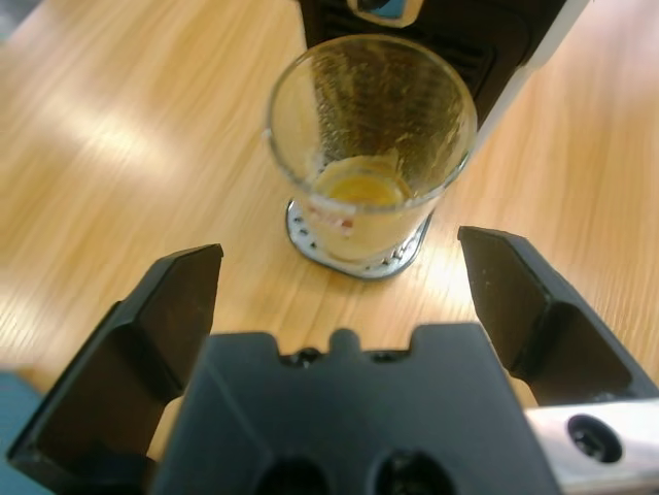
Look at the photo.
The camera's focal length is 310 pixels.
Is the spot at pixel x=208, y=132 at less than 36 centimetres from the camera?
yes

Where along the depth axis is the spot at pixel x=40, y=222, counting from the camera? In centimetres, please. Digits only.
21.4

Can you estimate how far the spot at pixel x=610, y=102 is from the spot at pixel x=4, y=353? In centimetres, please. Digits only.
47.7

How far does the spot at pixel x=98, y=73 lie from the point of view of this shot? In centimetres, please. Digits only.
24.9

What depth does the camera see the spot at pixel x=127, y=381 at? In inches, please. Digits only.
2.8

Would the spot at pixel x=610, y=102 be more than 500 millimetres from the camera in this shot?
no

